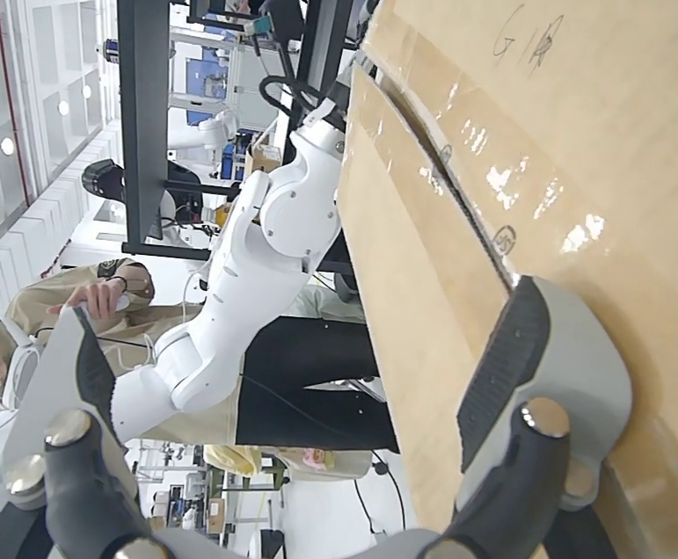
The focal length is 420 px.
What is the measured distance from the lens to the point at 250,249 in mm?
441

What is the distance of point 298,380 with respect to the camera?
953mm

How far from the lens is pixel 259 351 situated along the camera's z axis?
94.9 cm

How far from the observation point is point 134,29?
1.993 feet

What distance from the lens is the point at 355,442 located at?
3.284 ft

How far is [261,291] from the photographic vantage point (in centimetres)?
47.3

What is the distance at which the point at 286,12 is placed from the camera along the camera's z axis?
1.150 feet

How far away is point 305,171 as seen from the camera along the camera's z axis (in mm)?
403
